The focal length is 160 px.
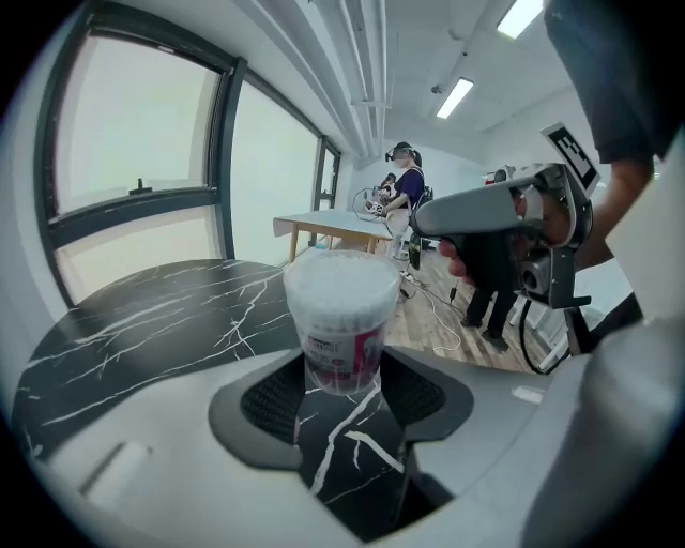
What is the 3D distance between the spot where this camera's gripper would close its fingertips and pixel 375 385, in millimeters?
144

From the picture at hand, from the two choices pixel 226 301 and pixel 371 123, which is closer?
pixel 226 301

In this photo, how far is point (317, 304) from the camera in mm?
70

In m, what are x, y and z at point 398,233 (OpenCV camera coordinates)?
(0.553, -0.360, 1.533)

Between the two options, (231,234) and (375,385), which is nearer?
(375,385)

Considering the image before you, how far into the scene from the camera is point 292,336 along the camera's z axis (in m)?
0.254

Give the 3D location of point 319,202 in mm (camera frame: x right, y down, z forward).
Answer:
(-368, -1077, 2460)

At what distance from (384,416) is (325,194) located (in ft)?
10.237

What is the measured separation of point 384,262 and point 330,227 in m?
0.964

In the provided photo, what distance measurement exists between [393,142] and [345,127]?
6.993 feet

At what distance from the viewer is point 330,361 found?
85 mm

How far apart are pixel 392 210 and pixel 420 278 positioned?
4.312 ft

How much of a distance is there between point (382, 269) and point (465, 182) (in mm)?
4901

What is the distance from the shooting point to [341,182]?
10.394ft

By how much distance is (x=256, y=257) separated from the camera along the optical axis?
1.395m

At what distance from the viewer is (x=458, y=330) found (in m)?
1.323

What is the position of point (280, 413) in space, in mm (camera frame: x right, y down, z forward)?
(-37, 85, 74)

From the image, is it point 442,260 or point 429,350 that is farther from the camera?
point 442,260

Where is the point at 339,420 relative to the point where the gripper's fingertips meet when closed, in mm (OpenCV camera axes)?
(-11, 124, 41)

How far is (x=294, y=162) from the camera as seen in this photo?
5.245ft

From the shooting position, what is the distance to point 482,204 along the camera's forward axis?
7.8cm

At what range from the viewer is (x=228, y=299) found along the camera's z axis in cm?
30.2

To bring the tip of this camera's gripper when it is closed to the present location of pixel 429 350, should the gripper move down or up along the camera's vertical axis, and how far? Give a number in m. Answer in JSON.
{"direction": "down", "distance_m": 0.571}

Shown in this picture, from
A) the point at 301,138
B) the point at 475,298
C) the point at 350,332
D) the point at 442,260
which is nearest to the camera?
the point at 350,332

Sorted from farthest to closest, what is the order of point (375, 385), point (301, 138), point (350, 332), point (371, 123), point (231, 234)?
point (371, 123)
point (301, 138)
point (231, 234)
point (375, 385)
point (350, 332)

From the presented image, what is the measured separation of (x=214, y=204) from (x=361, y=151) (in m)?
3.503

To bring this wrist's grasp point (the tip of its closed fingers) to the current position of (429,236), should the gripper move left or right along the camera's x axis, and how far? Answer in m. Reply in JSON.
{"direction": "right", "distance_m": 0.059}
